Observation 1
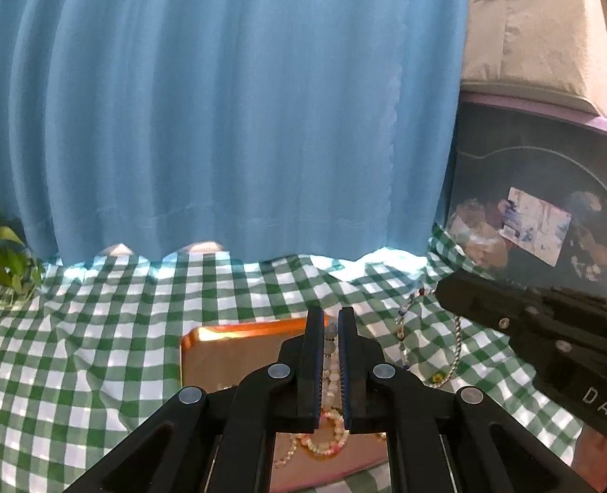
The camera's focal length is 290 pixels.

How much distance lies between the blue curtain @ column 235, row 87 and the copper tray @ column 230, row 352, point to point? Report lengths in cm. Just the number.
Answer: 42.2
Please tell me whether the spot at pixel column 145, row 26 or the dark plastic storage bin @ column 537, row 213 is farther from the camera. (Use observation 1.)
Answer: dark plastic storage bin @ column 537, row 213
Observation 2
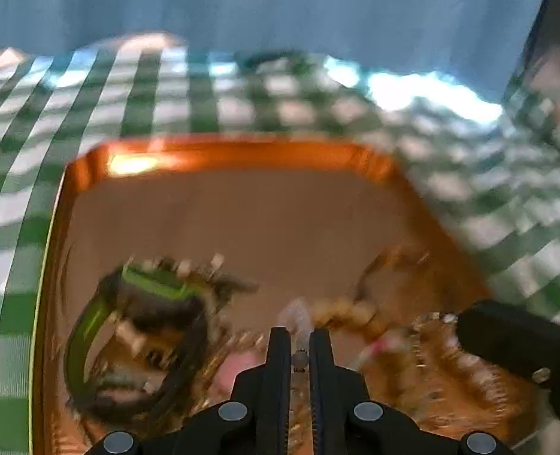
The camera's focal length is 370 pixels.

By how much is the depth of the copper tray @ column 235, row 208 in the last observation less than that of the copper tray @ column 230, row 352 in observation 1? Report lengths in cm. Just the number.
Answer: 14.0
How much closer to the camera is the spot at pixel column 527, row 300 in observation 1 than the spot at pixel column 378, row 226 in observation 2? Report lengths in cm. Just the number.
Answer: 15.7
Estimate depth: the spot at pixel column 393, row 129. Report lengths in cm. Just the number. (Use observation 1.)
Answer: 51.3
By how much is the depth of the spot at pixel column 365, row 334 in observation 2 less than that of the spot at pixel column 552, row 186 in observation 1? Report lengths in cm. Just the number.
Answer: 17.9
